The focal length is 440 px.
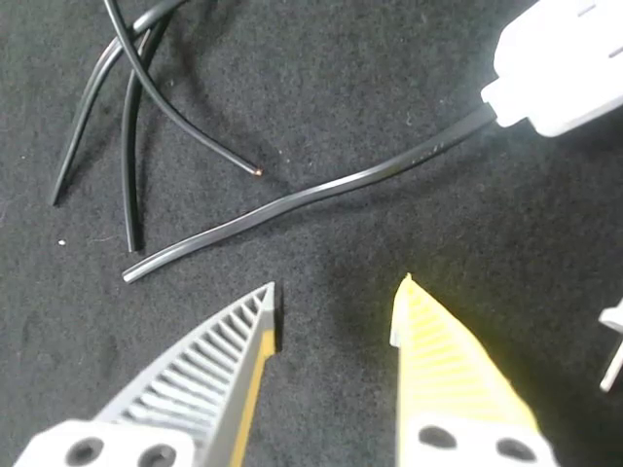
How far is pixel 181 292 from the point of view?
0.158 metres

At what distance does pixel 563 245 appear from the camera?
0.389 feet

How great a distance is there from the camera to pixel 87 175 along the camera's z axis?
17.5 cm

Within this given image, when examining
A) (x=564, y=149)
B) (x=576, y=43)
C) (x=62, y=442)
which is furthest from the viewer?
(x=564, y=149)

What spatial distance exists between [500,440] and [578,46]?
0.279 feet

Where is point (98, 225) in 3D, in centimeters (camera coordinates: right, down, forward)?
(-7.8, -0.1, 17.2)

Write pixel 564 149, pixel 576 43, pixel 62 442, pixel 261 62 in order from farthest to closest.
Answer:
pixel 261 62
pixel 564 149
pixel 576 43
pixel 62 442

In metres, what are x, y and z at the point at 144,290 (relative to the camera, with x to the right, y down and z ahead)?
(-0.057, 0.023, 0.163)

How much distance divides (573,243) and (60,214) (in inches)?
7.06

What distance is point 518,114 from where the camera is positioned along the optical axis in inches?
4.38

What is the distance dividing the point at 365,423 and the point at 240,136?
10.1 centimetres

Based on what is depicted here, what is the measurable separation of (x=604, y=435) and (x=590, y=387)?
0.012m

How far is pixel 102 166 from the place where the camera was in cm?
17.3

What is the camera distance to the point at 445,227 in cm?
12.9

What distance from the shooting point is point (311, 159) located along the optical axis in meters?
0.144

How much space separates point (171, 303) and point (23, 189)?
0.086 meters

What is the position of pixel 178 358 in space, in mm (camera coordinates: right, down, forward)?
(-26, 28, 96)

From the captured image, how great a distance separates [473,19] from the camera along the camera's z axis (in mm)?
130

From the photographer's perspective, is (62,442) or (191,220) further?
(191,220)

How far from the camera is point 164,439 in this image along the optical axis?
0.073m

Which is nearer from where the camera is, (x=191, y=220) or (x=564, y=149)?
(x=564, y=149)

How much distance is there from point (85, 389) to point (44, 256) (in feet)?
0.182

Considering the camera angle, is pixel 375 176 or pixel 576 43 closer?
pixel 576 43
